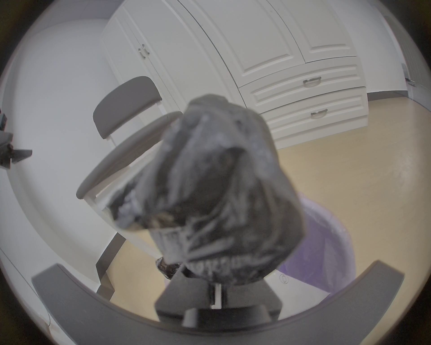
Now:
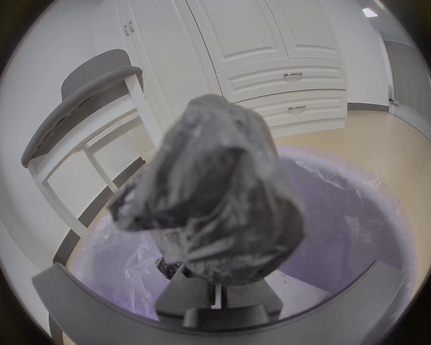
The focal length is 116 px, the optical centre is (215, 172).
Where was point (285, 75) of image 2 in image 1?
[304, 81]
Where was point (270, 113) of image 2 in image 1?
[294, 121]
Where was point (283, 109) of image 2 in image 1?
[306, 115]
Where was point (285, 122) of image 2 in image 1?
[309, 127]
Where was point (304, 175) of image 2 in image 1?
[311, 214]
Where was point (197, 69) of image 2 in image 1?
[220, 86]
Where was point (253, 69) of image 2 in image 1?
[273, 80]
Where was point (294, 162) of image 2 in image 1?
[306, 206]
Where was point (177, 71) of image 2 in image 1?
[201, 89]
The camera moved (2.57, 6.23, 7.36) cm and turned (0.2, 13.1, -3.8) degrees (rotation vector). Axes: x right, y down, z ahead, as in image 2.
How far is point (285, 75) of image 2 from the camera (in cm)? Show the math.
Match in image 1: (304, 81)
Lens distortion: too large to triangulate
Estimated depth: about 43.4 cm
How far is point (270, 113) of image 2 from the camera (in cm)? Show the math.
Match in image 1: (294, 121)
Lens distortion: too large to triangulate
Estimated depth: about 58.2 cm
